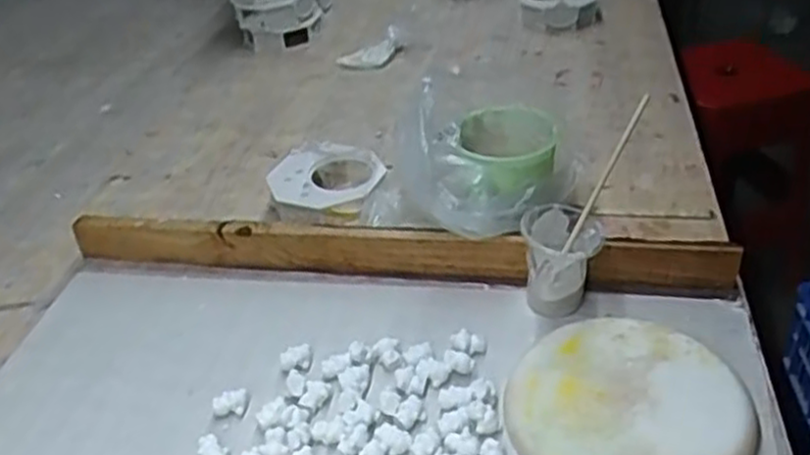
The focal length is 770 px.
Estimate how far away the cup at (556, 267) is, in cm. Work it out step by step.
Opposite edges: (561, 204), (561, 317)
Real size ≈ 9.2 cm
Size in pixels = 317 - 204 = 113 px
Depth = focal length · real size / size in pixels = 770 · 9.2 / 113 = 62.7 cm
